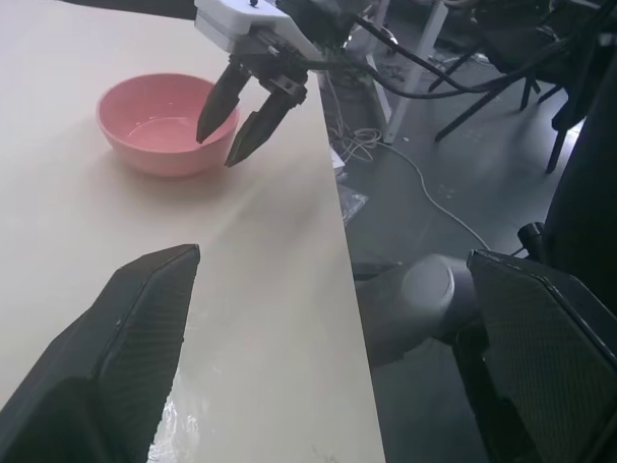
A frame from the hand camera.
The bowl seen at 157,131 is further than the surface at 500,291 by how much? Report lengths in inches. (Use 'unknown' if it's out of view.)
13.2 inches
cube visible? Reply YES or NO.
NO
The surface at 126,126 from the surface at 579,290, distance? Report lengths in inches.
16.6 inches
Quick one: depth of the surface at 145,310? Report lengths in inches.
2.7 inches
